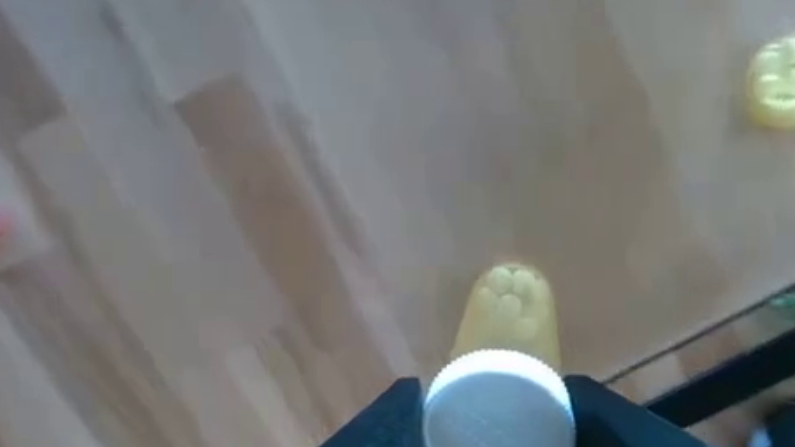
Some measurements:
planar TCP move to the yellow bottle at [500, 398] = 0.2 cm left, 0.9 cm up
